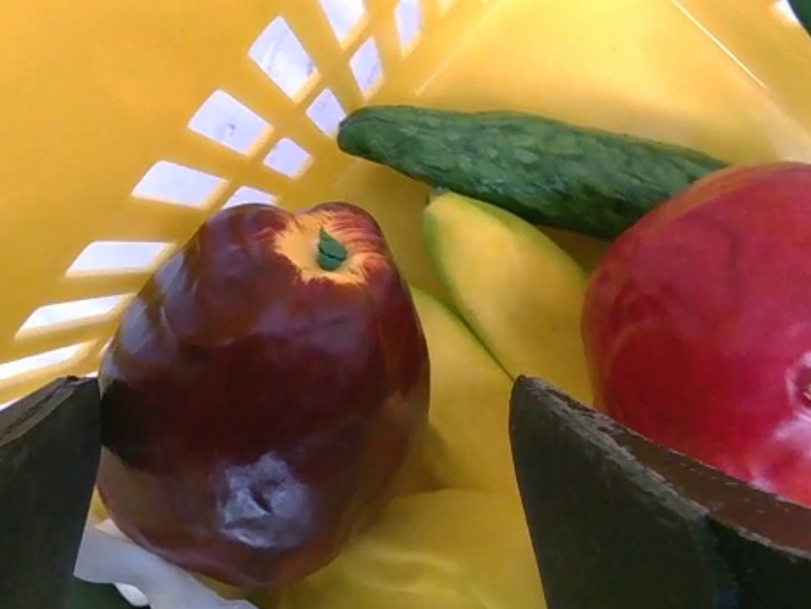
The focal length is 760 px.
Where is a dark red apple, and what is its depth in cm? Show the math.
Position in the image: (262, 365)
Edge pixels: (262, 204), (262, 585)
Apparent size = 585 - 204 = 381 px
Actual size ≈ 7.4 cm
Distance from the camera = focal length * actual size / apparent size = 760 * 7.4 / 381 = 14.8 cm
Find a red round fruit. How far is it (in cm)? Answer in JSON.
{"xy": [801, 329], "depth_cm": 12.8}
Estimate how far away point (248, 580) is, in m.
0.15
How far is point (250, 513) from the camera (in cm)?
13.9
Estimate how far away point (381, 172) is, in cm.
21.5
